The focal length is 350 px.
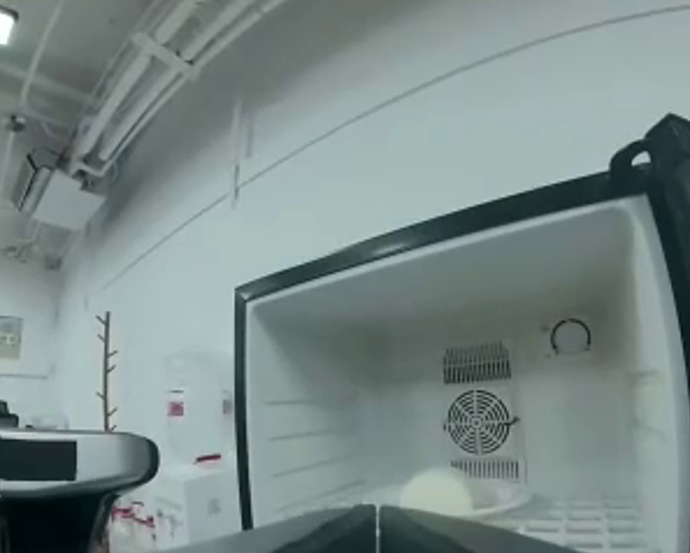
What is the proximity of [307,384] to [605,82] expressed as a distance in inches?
44.09

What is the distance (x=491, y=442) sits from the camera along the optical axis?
36.8 centimetres

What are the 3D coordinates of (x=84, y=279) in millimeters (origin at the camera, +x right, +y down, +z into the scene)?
(-2632, -37, 3185)

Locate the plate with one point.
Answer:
(493, 500)

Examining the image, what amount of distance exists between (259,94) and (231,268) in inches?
38.41

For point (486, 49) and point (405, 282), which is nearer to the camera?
point (405, 282)

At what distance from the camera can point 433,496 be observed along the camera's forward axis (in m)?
0.279

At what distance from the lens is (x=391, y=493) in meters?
0.411

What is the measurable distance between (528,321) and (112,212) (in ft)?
11.599

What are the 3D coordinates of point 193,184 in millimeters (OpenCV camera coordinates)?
(-884, -550, 2009)

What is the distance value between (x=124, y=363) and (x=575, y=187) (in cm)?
263.2

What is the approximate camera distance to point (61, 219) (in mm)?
2858

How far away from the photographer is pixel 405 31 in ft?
4.286

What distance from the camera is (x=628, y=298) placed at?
0.756 ft

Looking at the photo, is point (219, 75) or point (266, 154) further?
point (219, 75)

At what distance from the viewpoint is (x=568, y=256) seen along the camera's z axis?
25.2cm

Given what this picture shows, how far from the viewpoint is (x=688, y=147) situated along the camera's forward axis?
135mm

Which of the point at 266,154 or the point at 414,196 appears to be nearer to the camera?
the point at 414,196
